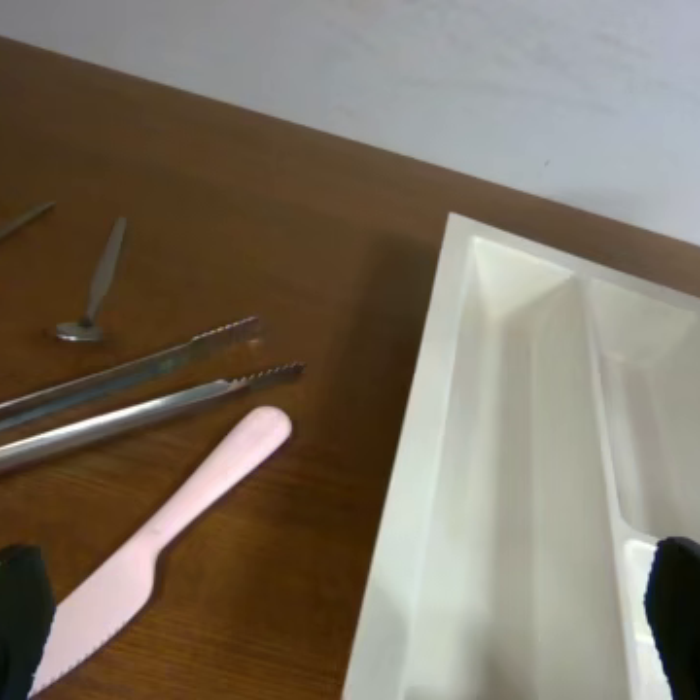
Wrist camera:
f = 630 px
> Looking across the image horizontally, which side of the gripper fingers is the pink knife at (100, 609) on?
left
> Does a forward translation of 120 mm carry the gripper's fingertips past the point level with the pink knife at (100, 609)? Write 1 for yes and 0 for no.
1
